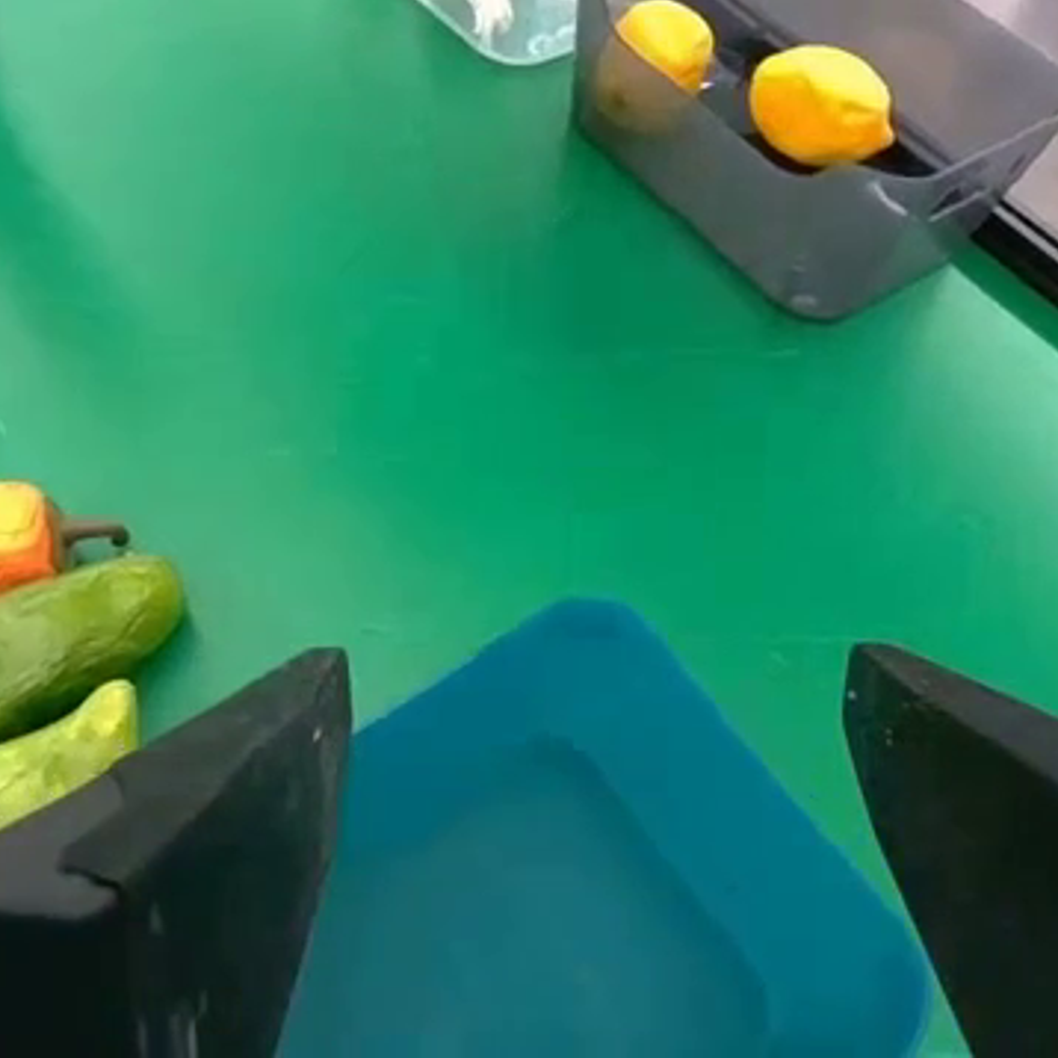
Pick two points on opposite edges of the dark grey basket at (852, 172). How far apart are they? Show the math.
Actual size ≈ 18.8 cm
Opposite edges: (613, 158), (1038, 158)
Size in the image = 1038 − 613 = 425 px
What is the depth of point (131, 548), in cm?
32.6
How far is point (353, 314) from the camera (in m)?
0.397
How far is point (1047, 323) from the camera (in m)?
0.447
